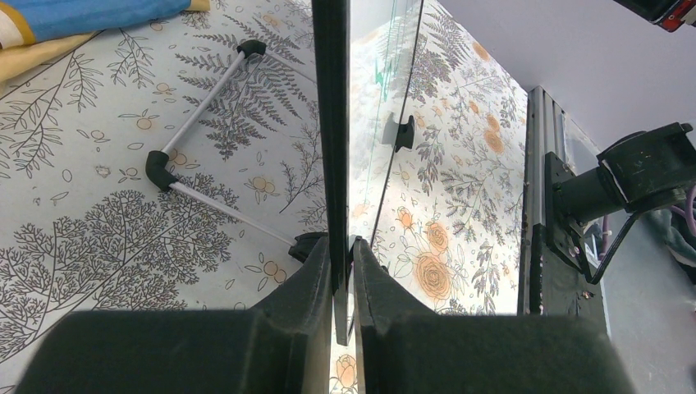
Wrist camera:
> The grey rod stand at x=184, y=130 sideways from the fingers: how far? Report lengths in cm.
That's 10.6 cm to the left.
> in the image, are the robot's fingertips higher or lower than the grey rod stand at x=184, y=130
In the image, the robot's fingertips appear lower than the grey rod stand at x=184, y=130.
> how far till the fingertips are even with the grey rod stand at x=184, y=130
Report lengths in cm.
The grey rod stand at x=184, y=130 is 10.2 cm ahead.
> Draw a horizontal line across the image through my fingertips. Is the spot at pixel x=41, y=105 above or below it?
The spot at pixel x=41, y=105 appears above the fingertips in the image.
